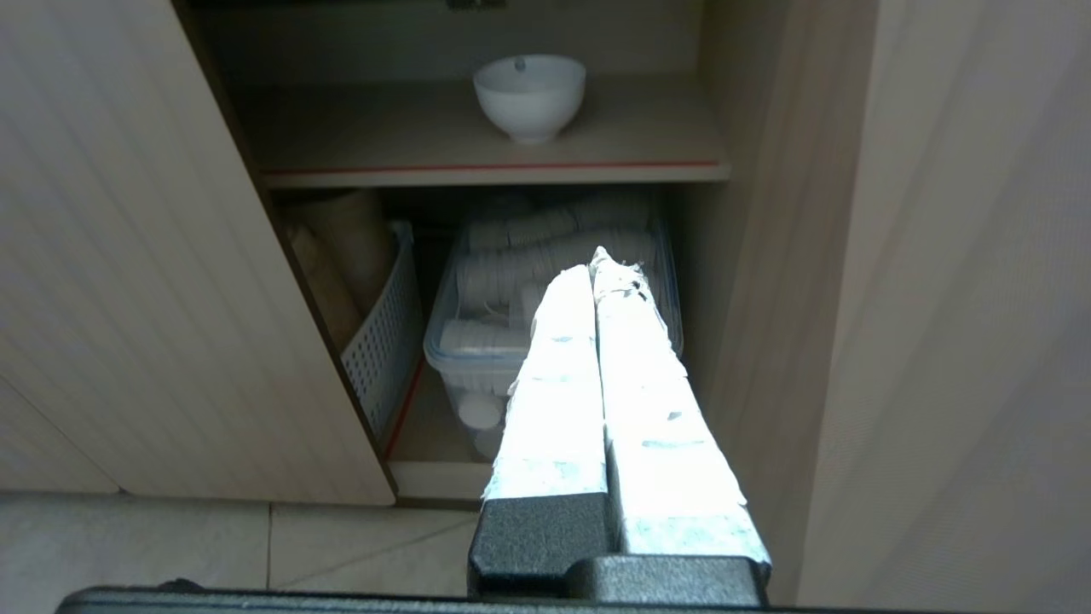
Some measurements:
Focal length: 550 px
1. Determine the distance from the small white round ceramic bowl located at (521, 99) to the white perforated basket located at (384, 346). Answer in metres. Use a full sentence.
A straight line from the small white round ceramic bowl located at (521, 99) to the white perforated basket located at (384, 346) would be 0.421 metres long.
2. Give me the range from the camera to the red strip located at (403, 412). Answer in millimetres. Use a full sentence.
From the viewpoint of this photo, the red strip located at (403, 412) is 845 millimetres away.
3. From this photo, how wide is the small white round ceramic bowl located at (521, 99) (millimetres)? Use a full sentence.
The breadth of the small white round ceramic bowl located at (521, 99) is about 103 millimetres.
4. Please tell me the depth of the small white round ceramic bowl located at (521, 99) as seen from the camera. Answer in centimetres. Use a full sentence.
From the viewpoint of this photo, the small white round ceramic bowl located at (521, 99) is 52.2 centimetres away.
